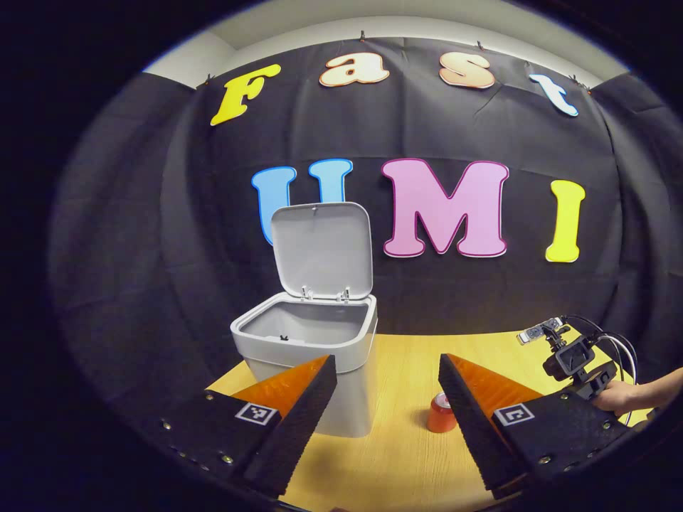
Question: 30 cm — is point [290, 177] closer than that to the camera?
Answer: no

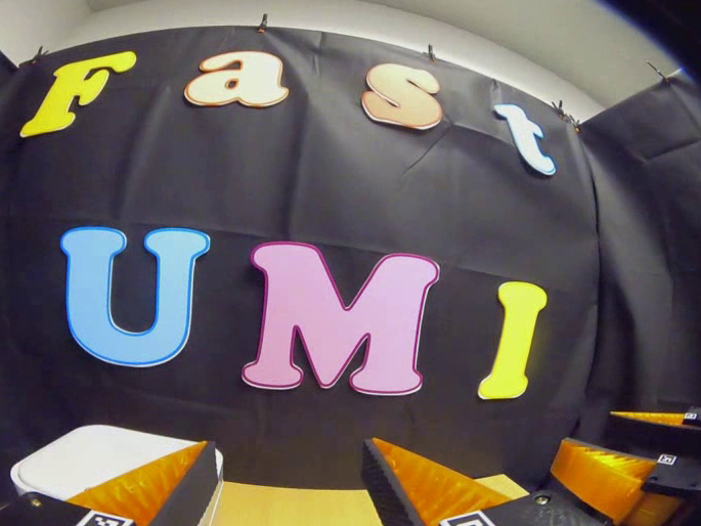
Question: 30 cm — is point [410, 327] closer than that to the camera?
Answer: no

